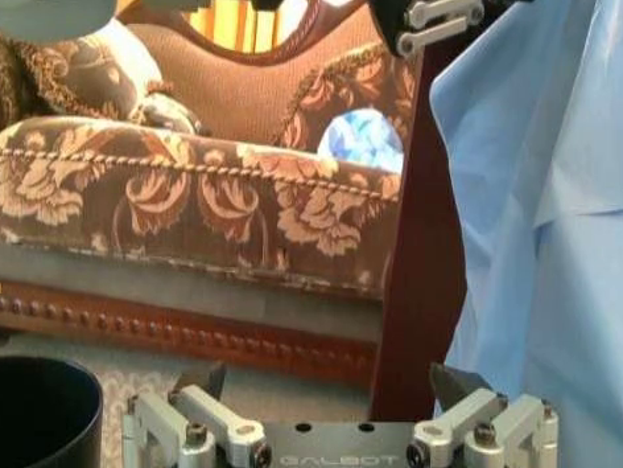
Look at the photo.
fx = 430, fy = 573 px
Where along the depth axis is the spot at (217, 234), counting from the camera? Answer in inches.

36.4 in

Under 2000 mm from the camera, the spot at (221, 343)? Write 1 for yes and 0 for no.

1

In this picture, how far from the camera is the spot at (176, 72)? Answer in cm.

172.6 cm

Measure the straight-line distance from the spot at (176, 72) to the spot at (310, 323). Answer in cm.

109.0 cm

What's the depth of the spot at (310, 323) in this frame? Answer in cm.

105.0 cm

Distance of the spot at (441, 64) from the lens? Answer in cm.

57.3 cm

